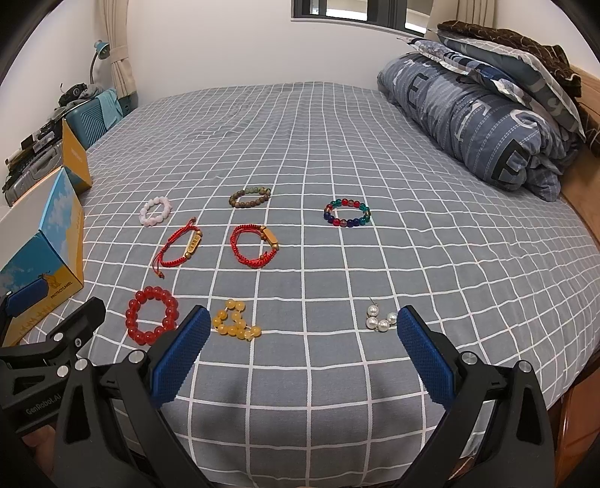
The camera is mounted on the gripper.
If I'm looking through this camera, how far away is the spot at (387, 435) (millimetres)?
128 mm

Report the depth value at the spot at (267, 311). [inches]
8.6 in

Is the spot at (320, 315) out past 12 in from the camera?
no

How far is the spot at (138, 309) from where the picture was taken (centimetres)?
20.5 cm

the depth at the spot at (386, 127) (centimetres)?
69.7 cm

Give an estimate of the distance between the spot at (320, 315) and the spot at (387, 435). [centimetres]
13.2 cm

